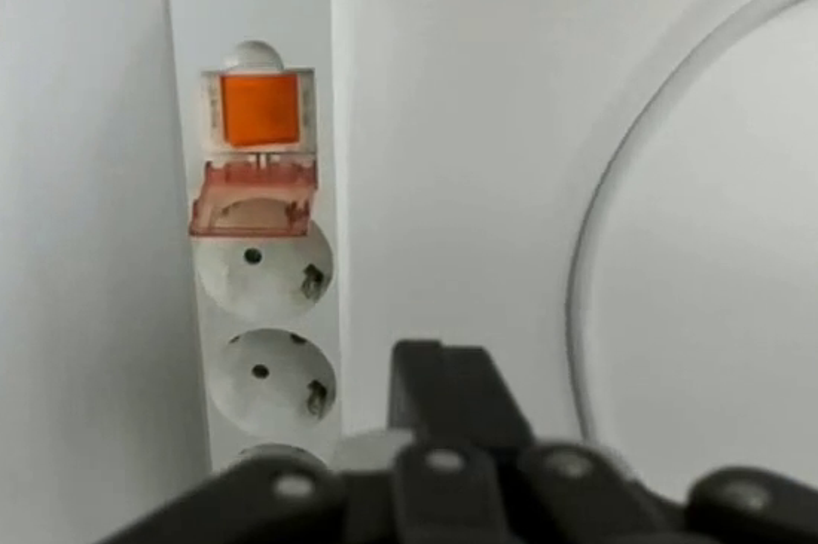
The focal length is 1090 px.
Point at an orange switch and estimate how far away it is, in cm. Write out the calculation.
Pixel: (261, 95)
Endpoints: (222, 110), (299, 110)
Size in the image = 299 - 222 = 77 px
True size ≈ 2.1 cm
Distance from the camera = focal length × true size / size in the image = 1090 × 2.1 / 77 = 29.7 cm
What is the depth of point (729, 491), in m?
0.120
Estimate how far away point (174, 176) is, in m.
0.355
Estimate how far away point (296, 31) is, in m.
0.288
